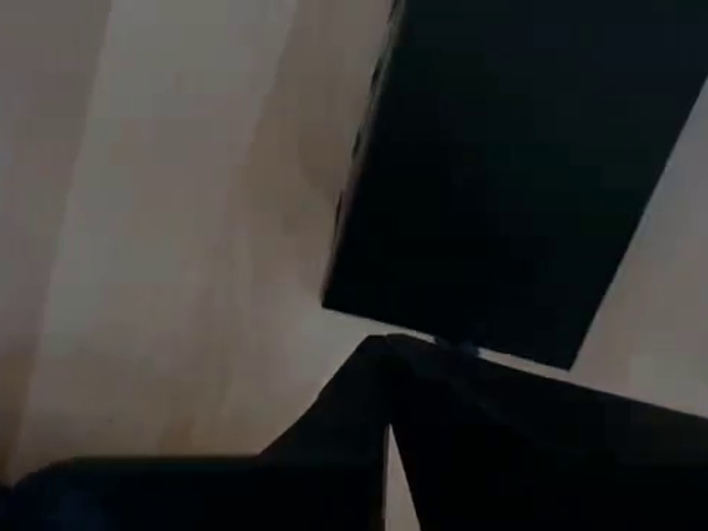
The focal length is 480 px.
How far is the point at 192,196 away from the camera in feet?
0.43

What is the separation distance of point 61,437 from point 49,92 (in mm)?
107

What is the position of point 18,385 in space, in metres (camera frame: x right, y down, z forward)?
(-0.106, 0.038, 0.147)

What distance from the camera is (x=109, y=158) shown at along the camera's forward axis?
12.9 cm

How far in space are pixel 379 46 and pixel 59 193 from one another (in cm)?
9.6

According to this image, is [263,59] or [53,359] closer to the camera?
[263,59]

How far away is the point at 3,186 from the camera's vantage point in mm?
130

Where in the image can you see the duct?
(521, 162)

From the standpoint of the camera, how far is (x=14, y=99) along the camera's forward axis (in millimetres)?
124

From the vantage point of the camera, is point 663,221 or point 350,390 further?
point 663,221

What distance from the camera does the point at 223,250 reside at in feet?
0.45

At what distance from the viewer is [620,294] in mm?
144

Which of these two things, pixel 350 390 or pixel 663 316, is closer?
pixel 350 390

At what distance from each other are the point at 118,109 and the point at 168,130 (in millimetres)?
14

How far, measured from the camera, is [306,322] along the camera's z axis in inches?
5.64

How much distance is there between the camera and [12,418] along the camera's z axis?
15.0cm

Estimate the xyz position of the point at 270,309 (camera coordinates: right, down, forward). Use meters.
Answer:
(-0.025, 0.013, 0.142)
